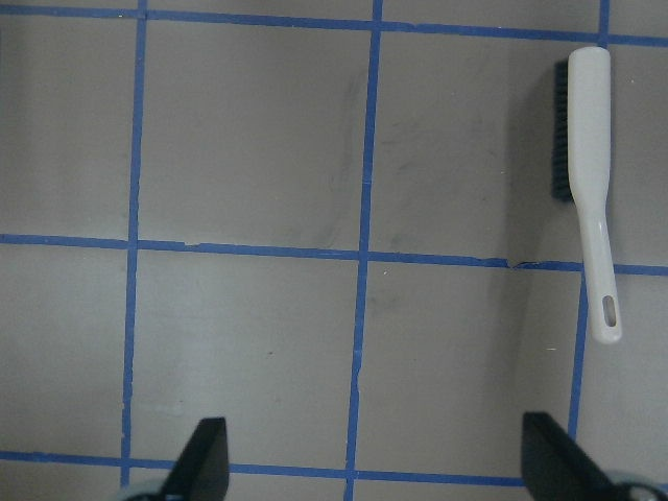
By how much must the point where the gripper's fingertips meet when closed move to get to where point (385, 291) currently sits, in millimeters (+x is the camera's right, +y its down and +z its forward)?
(38, -12, 356)

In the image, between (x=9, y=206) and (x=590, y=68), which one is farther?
(x=9, y=206)

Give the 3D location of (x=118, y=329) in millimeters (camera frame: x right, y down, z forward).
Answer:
(-238, 88, 517)

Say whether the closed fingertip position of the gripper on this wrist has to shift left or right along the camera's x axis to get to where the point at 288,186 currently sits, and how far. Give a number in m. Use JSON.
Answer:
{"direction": "left", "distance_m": 0.065}

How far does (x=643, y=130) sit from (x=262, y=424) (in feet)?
1.68

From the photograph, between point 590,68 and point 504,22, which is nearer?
point 590,68

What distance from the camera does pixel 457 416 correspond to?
0.52 m

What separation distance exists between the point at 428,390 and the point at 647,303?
254 mm

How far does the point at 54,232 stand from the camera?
0.51 meters

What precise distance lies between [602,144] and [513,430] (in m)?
0.31

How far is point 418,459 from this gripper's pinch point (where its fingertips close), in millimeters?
412

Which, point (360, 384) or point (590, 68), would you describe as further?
point (360, 384)

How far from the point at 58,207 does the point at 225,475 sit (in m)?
0.46

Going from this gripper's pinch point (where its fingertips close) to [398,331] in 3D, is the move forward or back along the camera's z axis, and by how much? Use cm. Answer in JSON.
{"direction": "forward", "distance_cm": 35.9}

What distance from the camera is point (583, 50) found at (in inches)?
18.02

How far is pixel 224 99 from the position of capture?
19.81 inches

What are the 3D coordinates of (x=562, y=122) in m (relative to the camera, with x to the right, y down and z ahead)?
(0.232, -0.131, 0.504)

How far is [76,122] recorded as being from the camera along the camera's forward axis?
1.652ft

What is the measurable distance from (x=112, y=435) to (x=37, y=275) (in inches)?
7.54

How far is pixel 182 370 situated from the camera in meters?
0.52

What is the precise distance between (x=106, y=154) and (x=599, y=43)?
52.9cm

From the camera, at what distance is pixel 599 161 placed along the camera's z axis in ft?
1.49

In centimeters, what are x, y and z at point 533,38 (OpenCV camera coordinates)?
(20.1, -21.8, 50.1)

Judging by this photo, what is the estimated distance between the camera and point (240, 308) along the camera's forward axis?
0.52 meters

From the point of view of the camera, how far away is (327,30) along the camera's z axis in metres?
0.50
